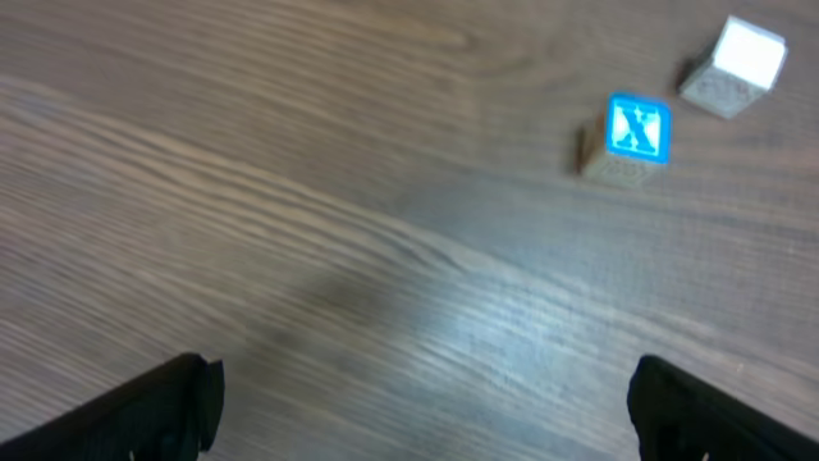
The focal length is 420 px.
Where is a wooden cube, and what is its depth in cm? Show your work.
Pixel: (627, 138)
Edge pixels: (619, 186), (634, 95)
Span in the image = √((634 − 619)² + (186 − 95)²) = 92 px
Real span ≈ 4.6 cm
Distance from the camera = focal length × real span ÷ span in the image = 420 × 4.6 ÷ 92 = 21.0 cm
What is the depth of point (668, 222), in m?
0.219
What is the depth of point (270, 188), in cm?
22.0
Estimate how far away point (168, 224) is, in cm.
21.4
